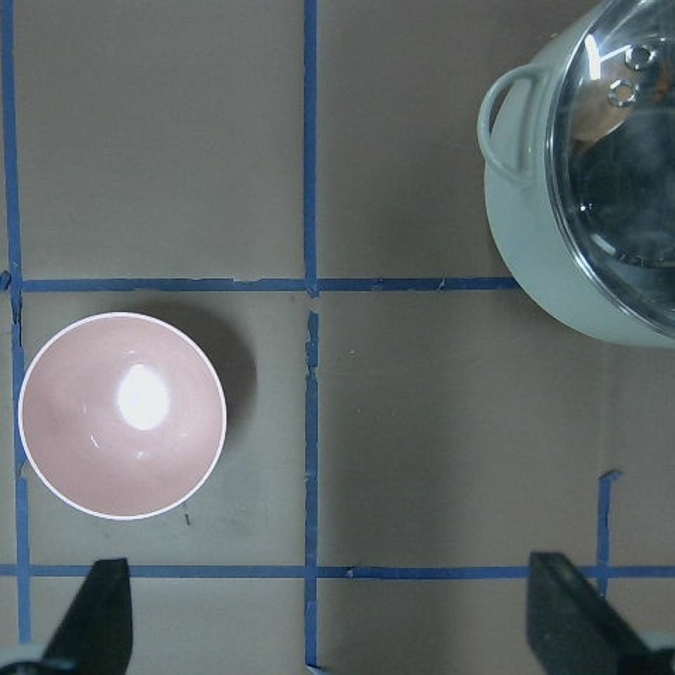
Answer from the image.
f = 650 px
The off-center distance of the pot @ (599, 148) from the gripper centerline is 8.6 in to the right.
The forward distance from the fingertips along the gripper's axis to the pot is 12.9 in.
Seen from the hand camera, aiming at the pot calls for a shift up.
